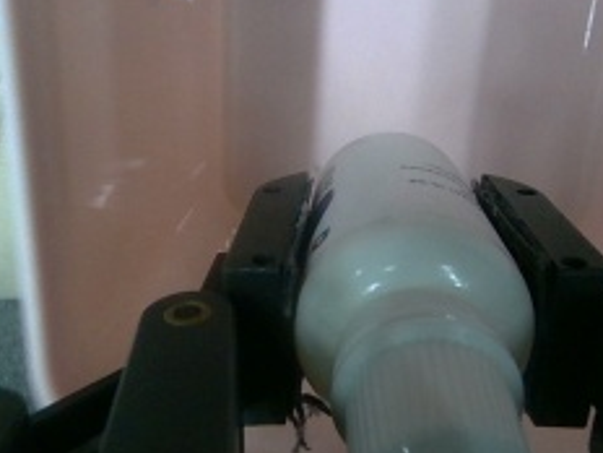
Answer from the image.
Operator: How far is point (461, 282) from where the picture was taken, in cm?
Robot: 7.1
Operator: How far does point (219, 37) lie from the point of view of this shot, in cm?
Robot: 20.1
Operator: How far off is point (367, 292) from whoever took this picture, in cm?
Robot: 7.2
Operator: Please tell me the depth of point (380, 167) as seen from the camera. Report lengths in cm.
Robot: 9.2
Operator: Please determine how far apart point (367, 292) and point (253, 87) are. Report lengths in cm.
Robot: 14.9
